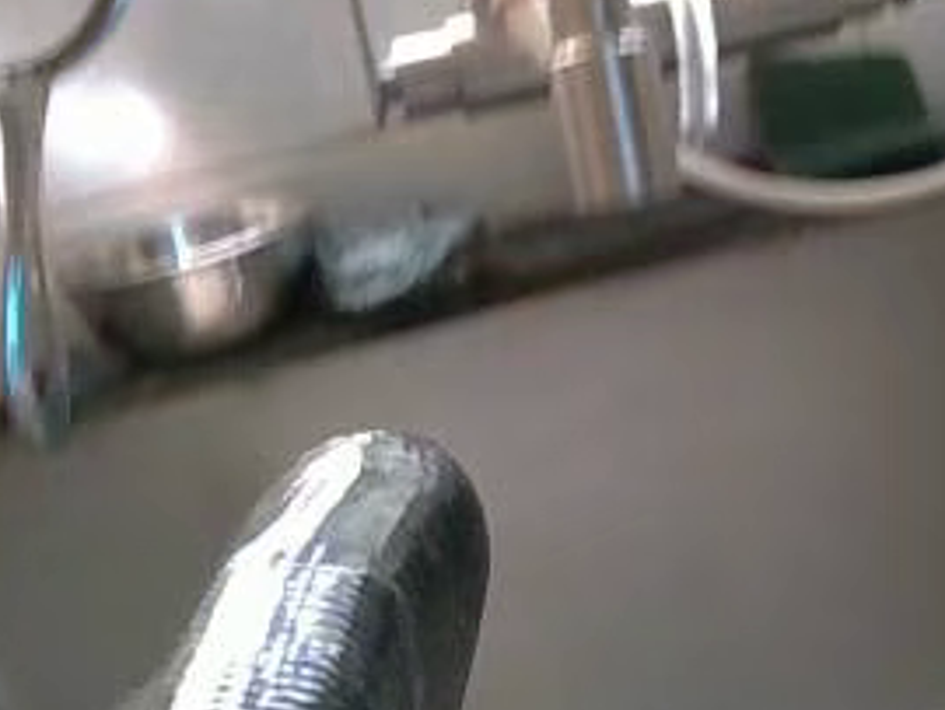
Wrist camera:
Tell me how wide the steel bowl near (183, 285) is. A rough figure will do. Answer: 7 cm
